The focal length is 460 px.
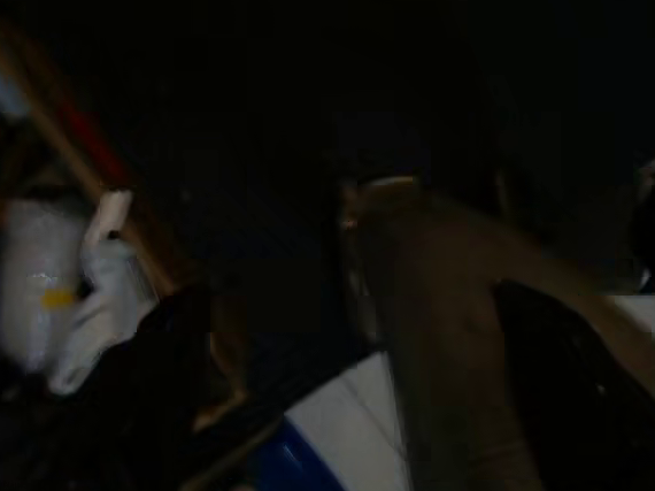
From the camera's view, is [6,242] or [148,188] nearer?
[6,242]

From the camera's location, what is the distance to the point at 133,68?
0.545 m

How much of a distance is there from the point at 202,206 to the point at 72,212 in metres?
0.194

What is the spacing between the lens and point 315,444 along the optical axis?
683 millimetres

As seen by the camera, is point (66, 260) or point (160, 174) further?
point (160, 174)

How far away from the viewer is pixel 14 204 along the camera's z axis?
0.383 meters

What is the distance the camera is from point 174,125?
21.91 inches

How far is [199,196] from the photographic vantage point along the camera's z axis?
0.572 m

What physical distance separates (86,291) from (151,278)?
0.058 metres

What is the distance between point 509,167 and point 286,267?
32.8cm

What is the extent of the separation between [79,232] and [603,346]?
408mm

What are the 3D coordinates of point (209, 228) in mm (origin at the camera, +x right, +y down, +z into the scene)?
(-149, -22, 580)

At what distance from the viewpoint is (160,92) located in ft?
1.809

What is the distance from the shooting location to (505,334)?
0.335 ft

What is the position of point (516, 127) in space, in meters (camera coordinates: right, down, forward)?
(0.251, -0.158, 0.613)

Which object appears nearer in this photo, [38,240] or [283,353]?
[38,240]

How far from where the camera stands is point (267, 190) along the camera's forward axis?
22.87 inches

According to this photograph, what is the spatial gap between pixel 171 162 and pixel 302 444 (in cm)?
43.7

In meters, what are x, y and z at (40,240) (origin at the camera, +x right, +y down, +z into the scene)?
(-0.243, -0.004, 0.385)

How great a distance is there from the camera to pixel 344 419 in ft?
2.233

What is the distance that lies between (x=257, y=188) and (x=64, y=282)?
254 millimetres
